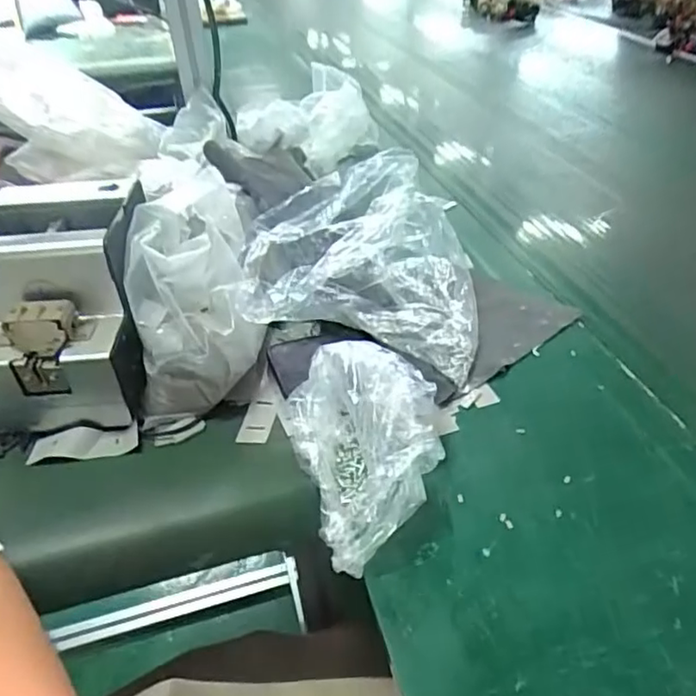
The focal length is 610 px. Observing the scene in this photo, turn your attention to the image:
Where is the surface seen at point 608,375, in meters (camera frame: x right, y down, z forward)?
(0.233, 0.024, 0.546)

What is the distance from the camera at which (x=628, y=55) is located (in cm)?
149.9

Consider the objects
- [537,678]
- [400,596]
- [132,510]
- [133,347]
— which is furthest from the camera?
[133,347]

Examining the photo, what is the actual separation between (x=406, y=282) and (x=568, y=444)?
9.33 inches

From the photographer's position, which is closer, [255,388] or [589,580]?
[589,580]

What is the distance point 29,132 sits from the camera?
0.632 meters

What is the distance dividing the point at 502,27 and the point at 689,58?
1.735 ft

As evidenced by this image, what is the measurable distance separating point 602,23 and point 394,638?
1941 mm

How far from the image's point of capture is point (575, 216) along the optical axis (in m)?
1.713

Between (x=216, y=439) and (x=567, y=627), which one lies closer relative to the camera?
(x=567, y=627)

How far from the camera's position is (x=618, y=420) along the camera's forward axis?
19.79 inches

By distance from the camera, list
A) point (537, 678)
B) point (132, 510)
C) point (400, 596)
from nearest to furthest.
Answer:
point (537, 678)
point (400, 596)
point (132, 510)

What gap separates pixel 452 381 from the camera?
1.781ft

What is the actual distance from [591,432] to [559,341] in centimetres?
12.2

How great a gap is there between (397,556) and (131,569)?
188mm

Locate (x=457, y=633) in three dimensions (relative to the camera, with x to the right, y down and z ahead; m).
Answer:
(0.067, 0.175, 0.373)

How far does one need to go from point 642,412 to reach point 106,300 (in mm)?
451

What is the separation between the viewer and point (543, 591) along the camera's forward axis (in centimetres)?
39.6

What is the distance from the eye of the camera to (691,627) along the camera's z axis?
14.53 inches

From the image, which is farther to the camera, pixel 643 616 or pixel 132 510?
pixel 132 510

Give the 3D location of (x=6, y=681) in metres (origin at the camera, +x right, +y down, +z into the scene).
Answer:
(-0.158, 0.154, 0.282)

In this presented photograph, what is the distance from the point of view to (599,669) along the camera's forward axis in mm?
354

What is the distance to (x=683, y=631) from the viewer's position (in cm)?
36.7
